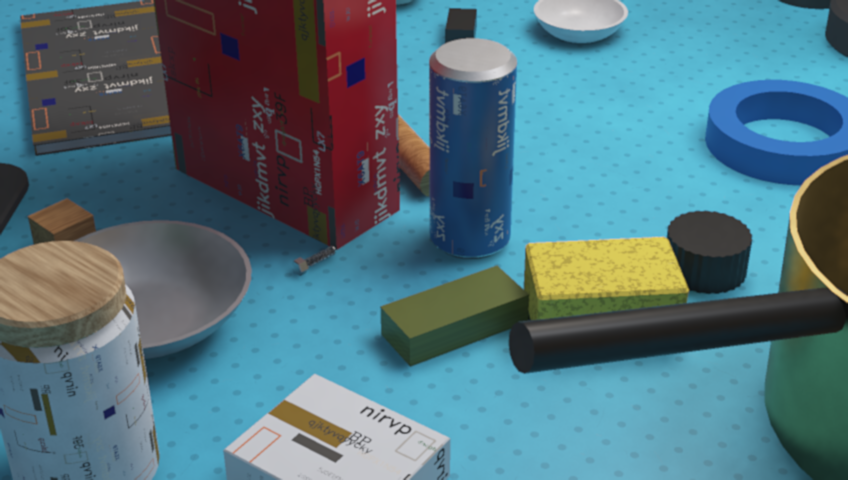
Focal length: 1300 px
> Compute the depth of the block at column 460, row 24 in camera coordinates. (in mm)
1090
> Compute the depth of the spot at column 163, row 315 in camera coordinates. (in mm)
781
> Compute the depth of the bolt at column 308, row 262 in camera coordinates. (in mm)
823
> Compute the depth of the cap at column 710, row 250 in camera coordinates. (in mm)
792
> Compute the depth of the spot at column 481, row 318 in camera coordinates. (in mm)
757
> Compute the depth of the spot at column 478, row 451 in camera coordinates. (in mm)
688
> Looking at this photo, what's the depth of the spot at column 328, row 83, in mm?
776
